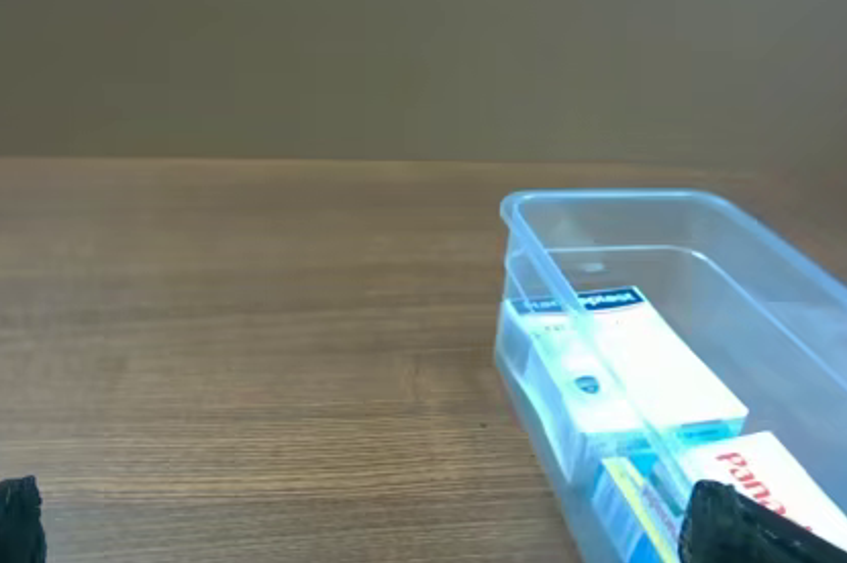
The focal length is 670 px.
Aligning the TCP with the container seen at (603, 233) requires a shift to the right.
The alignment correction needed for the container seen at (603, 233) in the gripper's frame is 13.1 centimeters to the right and 6.7 centimeters down.
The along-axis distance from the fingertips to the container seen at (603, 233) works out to 27.1 centimeters.
